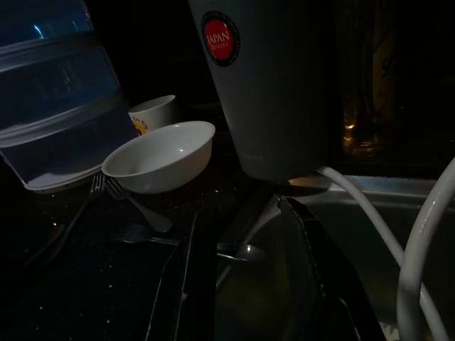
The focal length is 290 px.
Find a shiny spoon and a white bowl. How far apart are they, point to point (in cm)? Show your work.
Shiny spoon: pixel (138, 234), depth ≈ 29.7 cm
White bowl: pixel (187, 141), depth ≈ 42.1 cm
Offset in the image plane ≈ 11.1 cm
Depth offset = 42.1 - 29.7 = 12.4 cm
Distance = √(offset in the image plane² + depth offset²) = √(11.1² + 12.4²) = 16.6 cm
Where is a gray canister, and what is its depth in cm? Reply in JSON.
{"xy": [263, 49], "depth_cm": 25.4}
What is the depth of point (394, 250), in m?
0.267
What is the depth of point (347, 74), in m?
0.284
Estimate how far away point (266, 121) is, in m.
0.290
